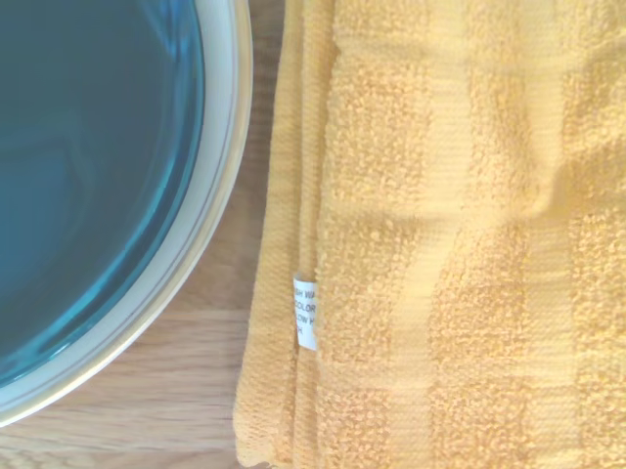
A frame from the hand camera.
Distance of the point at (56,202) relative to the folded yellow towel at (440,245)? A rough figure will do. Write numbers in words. thirteen centimetres
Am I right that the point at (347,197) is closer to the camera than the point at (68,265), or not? yes
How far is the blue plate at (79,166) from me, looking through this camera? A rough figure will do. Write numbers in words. twenty-one centimetres
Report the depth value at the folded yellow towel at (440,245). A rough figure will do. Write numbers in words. eighteen centimetres
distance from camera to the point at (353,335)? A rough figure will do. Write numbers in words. eighteen centimetres
